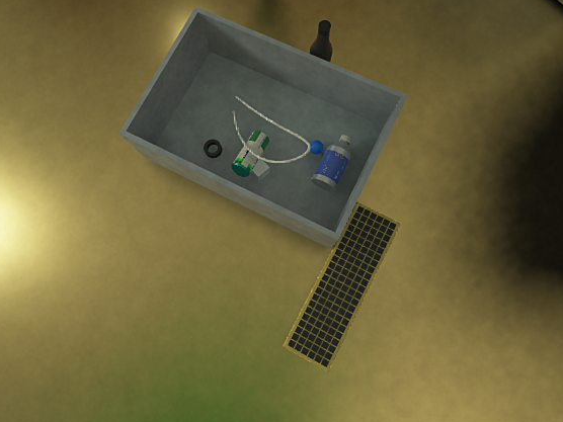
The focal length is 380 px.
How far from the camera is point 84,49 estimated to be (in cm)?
117.3

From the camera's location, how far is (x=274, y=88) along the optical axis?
1.13m

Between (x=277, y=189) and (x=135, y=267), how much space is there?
0.45 meters

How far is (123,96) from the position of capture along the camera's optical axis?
44.72 inches

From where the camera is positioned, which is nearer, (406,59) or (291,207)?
(291,207)

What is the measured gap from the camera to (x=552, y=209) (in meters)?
1.04

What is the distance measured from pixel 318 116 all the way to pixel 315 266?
43.5 centimetres

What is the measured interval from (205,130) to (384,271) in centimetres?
64.7

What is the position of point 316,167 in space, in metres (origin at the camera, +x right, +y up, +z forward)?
(0.099, 0.124, 1.076)

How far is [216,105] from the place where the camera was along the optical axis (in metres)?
1.12

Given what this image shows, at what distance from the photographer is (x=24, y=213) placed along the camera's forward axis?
41.90 inches

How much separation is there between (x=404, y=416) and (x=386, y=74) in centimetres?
93.6

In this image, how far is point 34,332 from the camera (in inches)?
39.12

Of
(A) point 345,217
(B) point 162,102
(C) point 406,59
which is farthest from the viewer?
(C) point 406,59

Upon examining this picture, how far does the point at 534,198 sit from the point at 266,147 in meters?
0.74

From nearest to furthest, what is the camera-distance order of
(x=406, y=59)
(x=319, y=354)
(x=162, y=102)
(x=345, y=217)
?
(x=345, y=217)
(x=319, y=354)
(x=162, y=102)
(x=406, y=59)

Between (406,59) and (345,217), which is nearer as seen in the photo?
(345,217)

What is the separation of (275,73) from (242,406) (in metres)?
0.92

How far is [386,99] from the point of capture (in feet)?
3.19

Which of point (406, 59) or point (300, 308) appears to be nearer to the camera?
point (300, 308)

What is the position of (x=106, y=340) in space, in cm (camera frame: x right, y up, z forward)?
(-46.9, -34.8, 98.7)

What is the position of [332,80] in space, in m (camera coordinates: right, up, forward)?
(0.134, 0.343, 1.001)

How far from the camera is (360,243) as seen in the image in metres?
1.01
